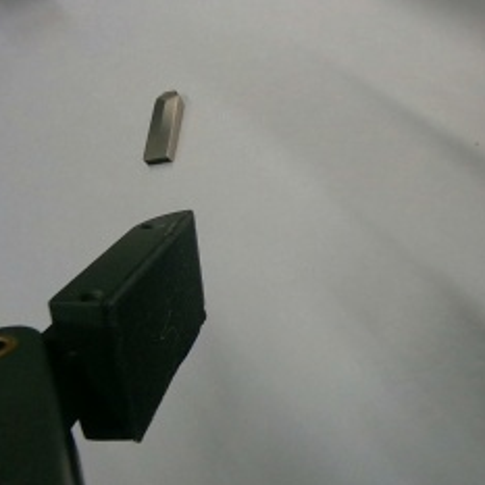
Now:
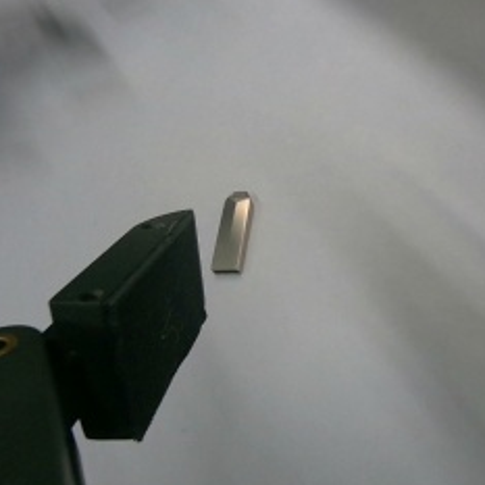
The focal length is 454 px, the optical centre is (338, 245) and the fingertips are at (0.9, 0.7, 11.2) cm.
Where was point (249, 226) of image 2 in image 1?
[179, 121]
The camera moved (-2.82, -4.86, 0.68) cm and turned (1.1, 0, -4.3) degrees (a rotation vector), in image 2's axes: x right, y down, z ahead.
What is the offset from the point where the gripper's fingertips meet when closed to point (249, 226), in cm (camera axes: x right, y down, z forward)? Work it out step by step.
In image 1: (179, 121)
Lens distortion: small
Without the rotation = (179, 121) rotated by (-1.1, 0, 4.3) degrees = (189, 119)
Parallax in y = 119 - 226 = -107 px
Pixels from centre = 119 - 245 = -126 px
Depth = (focal length * move down - pixels from centre * move ahead) / parallax = (454 * (-4.86) - (-126) * 0.68) / (-107) = (-2206.44 - (-85.68)) / (-107) = -2120.76 / (-107) = 19.8 cm
Right of the camera = (x - centre x) * depth / focal length = (249 - 338) * 19.8 / 454 = -3.9 cm
Down from the camera = (y - centre y) * depth / focal length = (226 - 245) * 19.8 / 454 = -0.8 cm
Offset = (right, down, depth) - fingertips = (-3.9, -0.8, 19.8) - (0.9, 0.7, 11.2) = (-4.8, -1.5, 8.6) cm
Between the fingers? no
